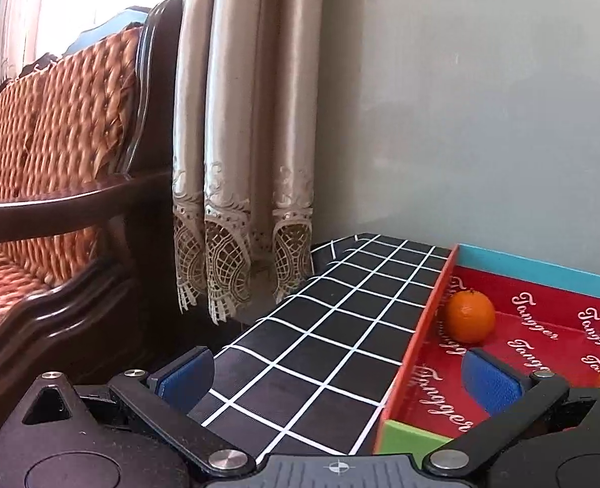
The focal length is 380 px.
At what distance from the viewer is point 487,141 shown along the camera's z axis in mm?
450

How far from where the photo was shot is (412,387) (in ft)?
0.698

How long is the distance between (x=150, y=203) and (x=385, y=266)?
0.366 metres

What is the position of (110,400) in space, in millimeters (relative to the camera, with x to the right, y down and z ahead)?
(-50, 39, 83)

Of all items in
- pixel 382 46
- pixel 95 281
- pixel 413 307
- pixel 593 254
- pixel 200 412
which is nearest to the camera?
pixel 200 412

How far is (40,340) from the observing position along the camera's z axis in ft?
1.446

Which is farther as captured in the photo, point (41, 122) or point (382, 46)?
point (41, 122)

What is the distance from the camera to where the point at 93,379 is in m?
0.503

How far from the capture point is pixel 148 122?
1.829 feet

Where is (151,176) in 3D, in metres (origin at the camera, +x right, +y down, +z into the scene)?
(-0.230, -0.104, 0.544)

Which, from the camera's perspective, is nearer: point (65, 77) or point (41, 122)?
point (65, 77)

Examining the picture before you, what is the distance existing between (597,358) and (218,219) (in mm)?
454

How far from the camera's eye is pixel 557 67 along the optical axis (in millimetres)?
372

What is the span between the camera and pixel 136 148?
560mm

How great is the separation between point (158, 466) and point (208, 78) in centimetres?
47.7

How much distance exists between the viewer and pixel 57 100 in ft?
2.250

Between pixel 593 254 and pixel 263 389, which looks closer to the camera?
pixel 263 389

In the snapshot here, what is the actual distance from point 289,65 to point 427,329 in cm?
40.6

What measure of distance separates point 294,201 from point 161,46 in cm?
34.4

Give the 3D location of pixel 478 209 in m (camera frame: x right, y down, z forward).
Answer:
(0.244, -0.049, 0.479)

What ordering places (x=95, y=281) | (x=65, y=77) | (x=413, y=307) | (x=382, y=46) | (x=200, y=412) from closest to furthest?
1. (x=200, y=412)
2. (x=413, y=307)
3. (x=382, y=46)
4. (x=95, y=281)
5. (x=65, y=77)

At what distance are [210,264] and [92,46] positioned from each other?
0.552 meters

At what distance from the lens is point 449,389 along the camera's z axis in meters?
0.215
